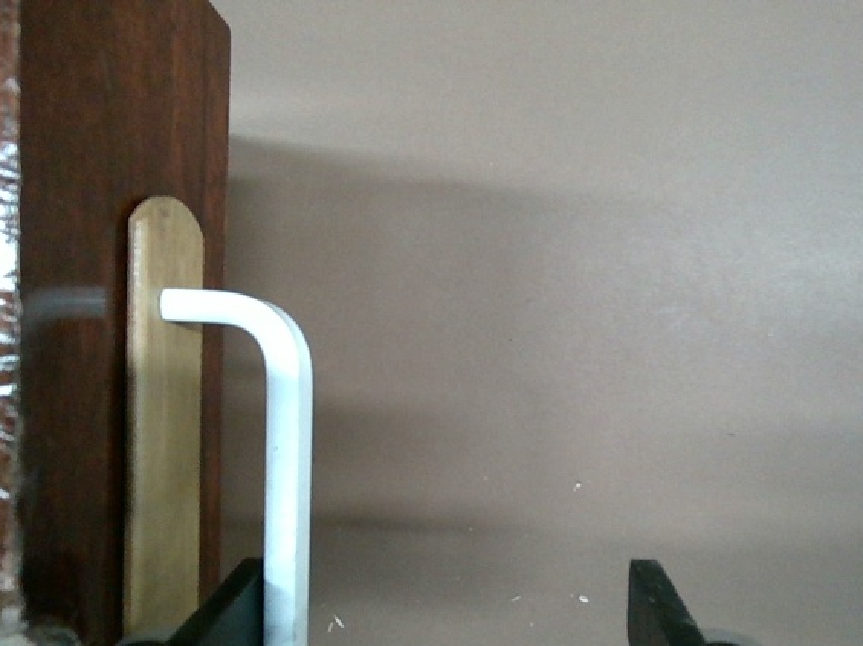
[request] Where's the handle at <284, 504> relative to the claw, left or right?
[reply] left
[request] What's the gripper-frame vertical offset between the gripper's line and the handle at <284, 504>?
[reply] up 3.5 cm
